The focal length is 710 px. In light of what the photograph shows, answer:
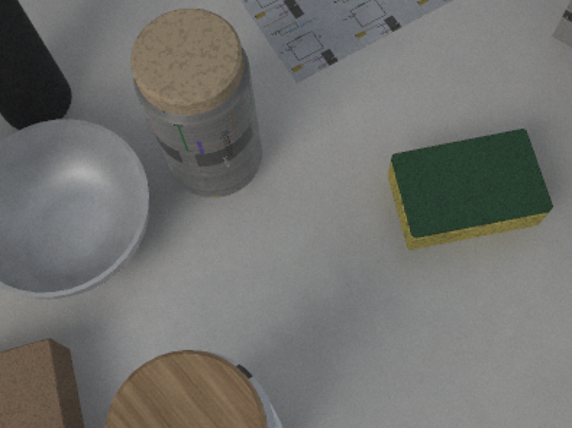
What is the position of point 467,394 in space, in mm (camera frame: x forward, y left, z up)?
(440, -112, -112)

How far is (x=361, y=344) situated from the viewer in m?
0.45

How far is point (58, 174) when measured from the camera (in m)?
0.49

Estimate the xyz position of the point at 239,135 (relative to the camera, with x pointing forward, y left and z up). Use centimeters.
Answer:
(42.5, 2.8, 4.7)

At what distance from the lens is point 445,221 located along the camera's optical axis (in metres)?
0.45

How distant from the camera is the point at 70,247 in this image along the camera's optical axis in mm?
480

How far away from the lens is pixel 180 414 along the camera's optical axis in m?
0.29

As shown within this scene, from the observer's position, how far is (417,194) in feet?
1.50

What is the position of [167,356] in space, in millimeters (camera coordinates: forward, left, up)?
(301, 51, -61)

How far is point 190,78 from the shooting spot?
0.38 metres

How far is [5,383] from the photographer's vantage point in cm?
41.2

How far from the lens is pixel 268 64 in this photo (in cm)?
53.1
